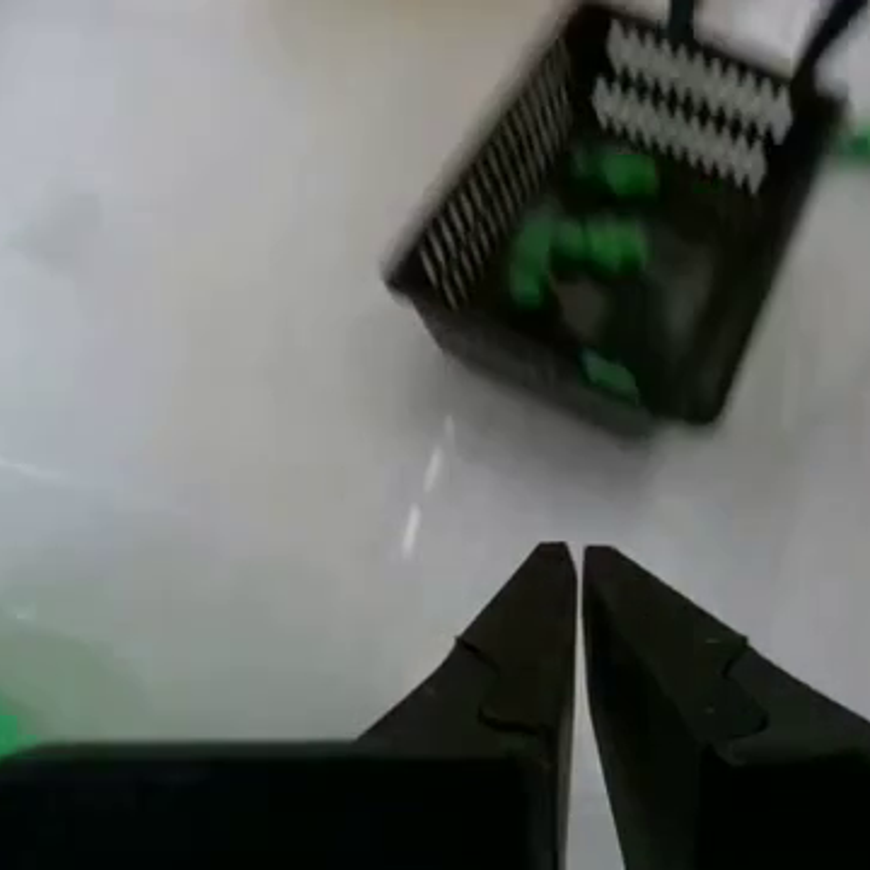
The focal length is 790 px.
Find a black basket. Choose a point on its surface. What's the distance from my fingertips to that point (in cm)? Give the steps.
Where the fingertips would meet: at (579, 579), depth ≈ 11.0 cm
Black basket: at (641, 88), depth ≈ 31.2 cm
Ahead = object depth - fingertip depth = 31.2 - 11.0 = 20.2 cm
Right of the fingertips ≈ 4.4 cm
Down from the fingertips ≈ -16.1 cm
Distance = √(ahead² + right² + down²) = √(20.2² + 4.4² + (-16.1)²) = 26.2 cm
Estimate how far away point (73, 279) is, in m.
0.296
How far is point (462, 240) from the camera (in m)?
0.275
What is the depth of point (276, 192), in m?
0.317
